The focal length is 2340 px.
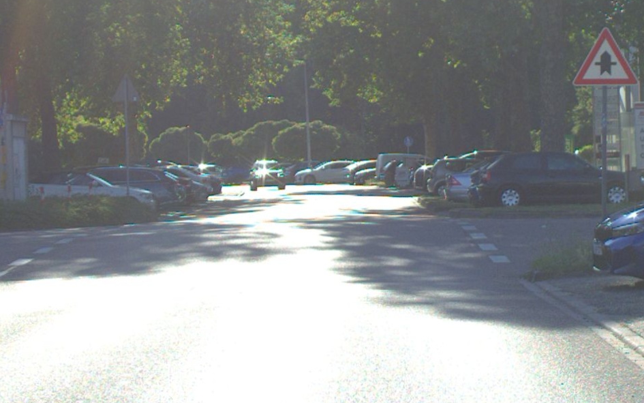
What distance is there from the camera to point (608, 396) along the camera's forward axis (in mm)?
15220

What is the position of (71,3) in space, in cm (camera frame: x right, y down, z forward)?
(-756, -591, 7067)

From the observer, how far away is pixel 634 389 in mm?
15570

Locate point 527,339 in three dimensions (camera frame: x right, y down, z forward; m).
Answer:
(1.73, 1.16, 19.65)

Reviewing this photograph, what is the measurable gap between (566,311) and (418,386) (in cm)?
789

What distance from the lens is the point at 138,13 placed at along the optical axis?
7121 cm

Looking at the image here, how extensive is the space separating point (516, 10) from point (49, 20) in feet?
54.6

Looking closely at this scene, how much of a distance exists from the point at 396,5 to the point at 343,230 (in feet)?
103

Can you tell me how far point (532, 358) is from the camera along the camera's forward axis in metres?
18.1

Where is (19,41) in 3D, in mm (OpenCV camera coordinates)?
(-9355, -4909, 72539)

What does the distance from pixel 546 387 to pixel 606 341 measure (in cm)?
381

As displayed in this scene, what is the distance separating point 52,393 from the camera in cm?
1585

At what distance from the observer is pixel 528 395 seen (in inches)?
601

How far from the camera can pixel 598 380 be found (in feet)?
53.1

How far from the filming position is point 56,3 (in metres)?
70.7

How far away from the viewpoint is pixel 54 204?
2262 inches
